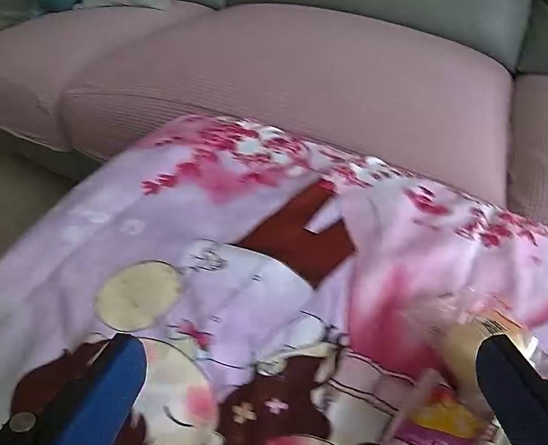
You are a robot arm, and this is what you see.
In the real scene, the point at (486,373) and the point at (250,434) are separated by seventeen centimetres, point to point.
For the point at (48,225) versus the point at (250,434), closer to the camera is the point at (250,434).
In the real scene, the point at (218,279) and the point at (68,71) are separated by sixty-nine centimetres, point to point.
